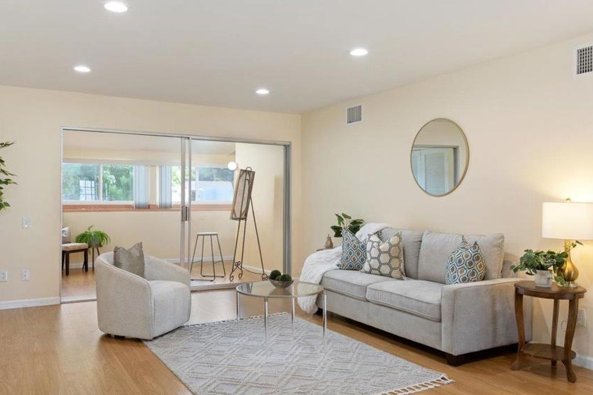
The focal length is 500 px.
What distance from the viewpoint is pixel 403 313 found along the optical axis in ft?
13.6

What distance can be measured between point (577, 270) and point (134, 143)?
515 cm

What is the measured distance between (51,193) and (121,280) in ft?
7.14

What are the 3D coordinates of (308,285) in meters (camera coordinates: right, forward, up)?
(0.11, 4.65, -0.83)

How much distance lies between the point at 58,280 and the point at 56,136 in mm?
1710

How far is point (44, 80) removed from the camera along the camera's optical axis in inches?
210

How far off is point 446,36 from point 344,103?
2718 mm

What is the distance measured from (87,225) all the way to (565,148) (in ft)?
17.6

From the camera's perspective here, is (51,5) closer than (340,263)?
Yes

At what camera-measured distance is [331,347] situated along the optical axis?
4.18m

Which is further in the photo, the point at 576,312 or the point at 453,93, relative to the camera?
the point at 453,93

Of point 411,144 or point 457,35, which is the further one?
point 411,144

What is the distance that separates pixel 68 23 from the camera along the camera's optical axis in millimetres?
3605

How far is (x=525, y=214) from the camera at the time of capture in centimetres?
428

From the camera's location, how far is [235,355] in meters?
3.94

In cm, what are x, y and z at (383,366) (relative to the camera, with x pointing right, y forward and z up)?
(65, 372, -127)

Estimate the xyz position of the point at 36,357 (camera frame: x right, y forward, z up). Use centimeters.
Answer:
(-208, 389, -127)

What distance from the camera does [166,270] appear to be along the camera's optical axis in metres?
4.99

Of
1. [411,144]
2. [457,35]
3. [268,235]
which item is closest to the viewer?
[457,35]

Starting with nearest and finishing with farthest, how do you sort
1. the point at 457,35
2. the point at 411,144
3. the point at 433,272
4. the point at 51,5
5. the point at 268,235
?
the point at 51,5, the point at 457,35, the point at 433,272, the point at 411,144, the point at 268,235

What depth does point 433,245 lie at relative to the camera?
4717 millimetres

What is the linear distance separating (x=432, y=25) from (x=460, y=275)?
198 centimetres

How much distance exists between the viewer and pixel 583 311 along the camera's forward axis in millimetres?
3866
